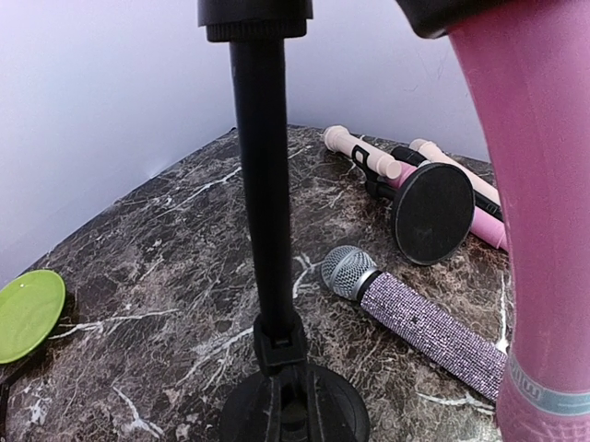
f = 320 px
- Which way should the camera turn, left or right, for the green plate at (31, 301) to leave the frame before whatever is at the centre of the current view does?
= right
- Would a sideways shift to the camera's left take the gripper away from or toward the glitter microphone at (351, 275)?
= away from
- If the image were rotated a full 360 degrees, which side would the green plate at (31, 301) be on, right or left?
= left
